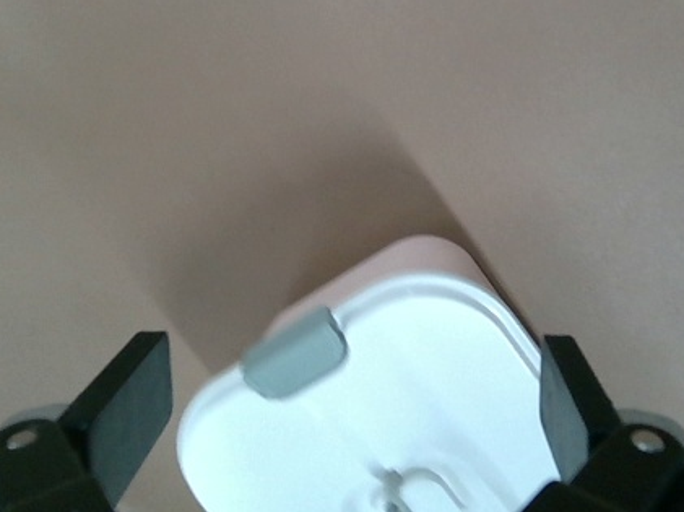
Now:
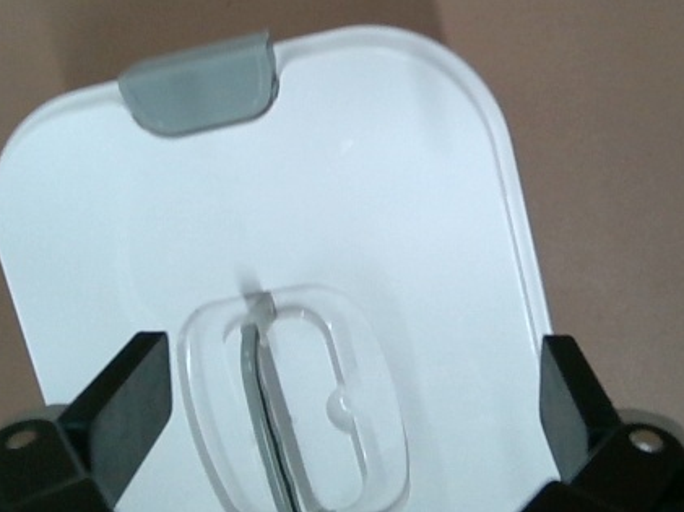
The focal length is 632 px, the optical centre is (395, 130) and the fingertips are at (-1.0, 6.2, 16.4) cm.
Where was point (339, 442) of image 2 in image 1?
out of view
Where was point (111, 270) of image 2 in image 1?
[280, 493]
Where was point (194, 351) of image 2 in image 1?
out of view
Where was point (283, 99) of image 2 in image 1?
[354, 351]
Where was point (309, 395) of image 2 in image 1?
out of view
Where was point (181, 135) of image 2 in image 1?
[295, 394]
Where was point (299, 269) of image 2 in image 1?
[406, 447]
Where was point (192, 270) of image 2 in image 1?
[334, 474]
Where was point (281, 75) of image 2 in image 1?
[346, 334]
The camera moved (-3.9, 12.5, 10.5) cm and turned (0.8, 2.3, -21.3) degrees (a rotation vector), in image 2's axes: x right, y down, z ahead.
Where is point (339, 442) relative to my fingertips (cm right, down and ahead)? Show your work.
Same point in image 1: out of view, so can't triangulate
Depth by eye: about 28.5 cm
Right of the camera = (x - centre x) * depth / focal length = (339 - 395) * 28.5 / 632 = -2.5 cm
Down from the camera = (y - centre y) * depth / focal length = (442 - 130) * 28.5 / 632 = 14.1 cm
Offset = (right, down, depth) - fingertips = (-2.5, 14.1, 28.5) - (-1.0, 6.2, 16.4) = (-1.5, 7.9, 12.1) cm
If I closed now, would that point be between the fingertips? no
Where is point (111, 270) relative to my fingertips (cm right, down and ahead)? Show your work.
Same point in image 1: (280, 493)
Lens distortion: small
Corrected for the turn = (280, 493) rotated by (-0.8, -2.3, 21.3) degrees = (125, 436)
Disparity in y = 436 - 270 = 166 px
Pixels from centre = 436 - 130 = 306 px
Depth = (focal length * move down - pixels from centre * move ahead) / disparity = (632 * 12.5 - 306 * 10.5) / 166 = (7900 - 3213) / 166 = 4687 / 166 = 28.2 cm
Right of the camera = (x - centre x) * depth / focal length = (111 - 395) * 28.2 / 632 = -12.7 cm
Down from the camera = (y - centre y) * depth / focal length = (270 - 130) * 28.2 / 632 = 6.2 cm
Offset = (right, down, depth) - fingertips = (-12.7, 6.2, 28.2) - (-1.0, 6.2, 16.4) = (-11.7, 0.0, 11.8) cm
If I closed now, would that point be between the fingertips? no
